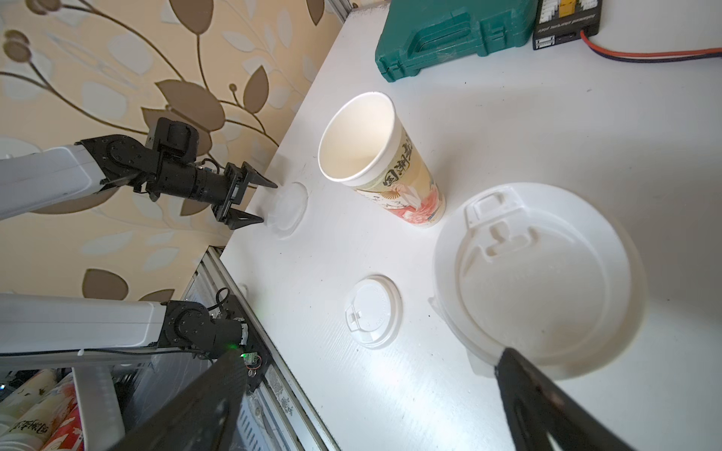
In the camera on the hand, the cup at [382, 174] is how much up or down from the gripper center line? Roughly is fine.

up by 2 cm

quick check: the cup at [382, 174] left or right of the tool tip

right

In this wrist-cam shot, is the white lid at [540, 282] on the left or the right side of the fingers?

right

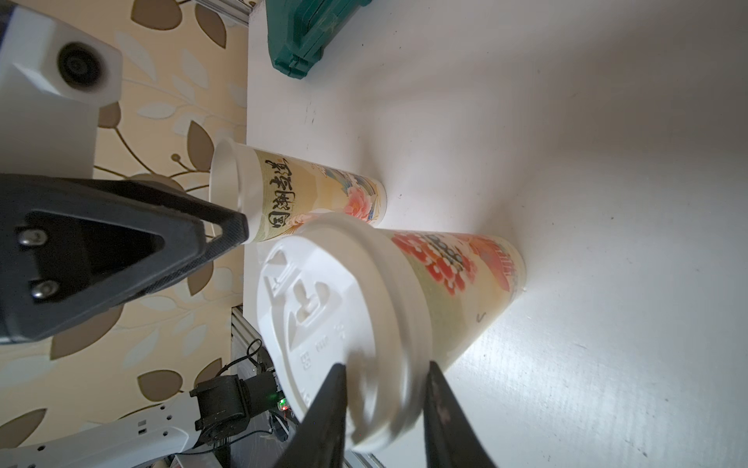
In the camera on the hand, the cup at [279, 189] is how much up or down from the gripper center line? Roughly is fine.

up by 2 cm

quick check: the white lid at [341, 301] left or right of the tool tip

left

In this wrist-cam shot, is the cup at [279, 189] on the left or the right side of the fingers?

left

